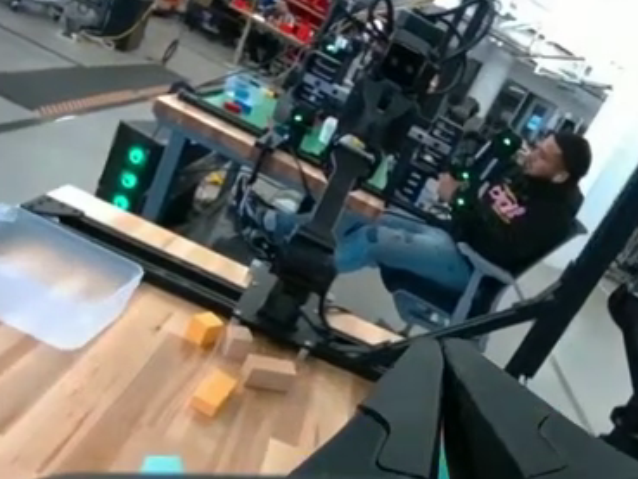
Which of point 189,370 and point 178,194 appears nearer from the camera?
point 189,370

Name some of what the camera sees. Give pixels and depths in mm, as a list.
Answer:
- seated person [507, 211]: 1925 mm

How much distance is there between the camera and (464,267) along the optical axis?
2.075 metres

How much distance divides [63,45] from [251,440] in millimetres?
5302

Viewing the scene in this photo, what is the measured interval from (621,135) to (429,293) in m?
3.142

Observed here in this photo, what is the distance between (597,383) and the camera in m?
3.471

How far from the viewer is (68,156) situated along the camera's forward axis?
330.0cm

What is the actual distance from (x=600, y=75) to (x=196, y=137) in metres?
4.250

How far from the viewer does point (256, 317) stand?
0.820 m

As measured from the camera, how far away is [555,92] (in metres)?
4.638

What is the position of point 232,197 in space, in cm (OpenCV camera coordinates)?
(-41.4, -20.1, 287.0)

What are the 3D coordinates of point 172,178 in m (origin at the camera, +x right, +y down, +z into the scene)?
(-0.478, -0.198, 1.960)

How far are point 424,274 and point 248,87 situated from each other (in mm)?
1037

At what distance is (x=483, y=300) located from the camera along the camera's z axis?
82.90 inches

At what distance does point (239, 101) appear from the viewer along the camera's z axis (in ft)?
7.189

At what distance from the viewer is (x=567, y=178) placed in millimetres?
1856

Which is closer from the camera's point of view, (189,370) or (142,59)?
(189,370)

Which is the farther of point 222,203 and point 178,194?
point 222,203
